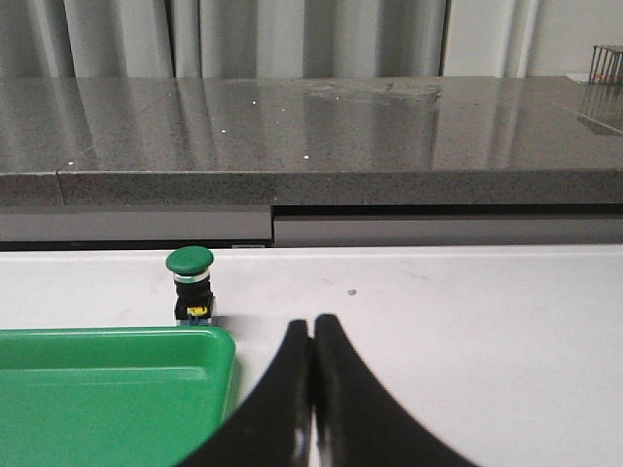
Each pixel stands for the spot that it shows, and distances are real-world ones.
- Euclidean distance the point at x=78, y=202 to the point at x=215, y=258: 0.162m.
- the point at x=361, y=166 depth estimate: 0.536m.
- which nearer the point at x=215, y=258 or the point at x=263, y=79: The point at x=215, y=258.
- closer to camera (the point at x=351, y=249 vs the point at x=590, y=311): The point at x=590, y=311.
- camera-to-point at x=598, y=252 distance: 0.565m.
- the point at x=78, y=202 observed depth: 0.534m.
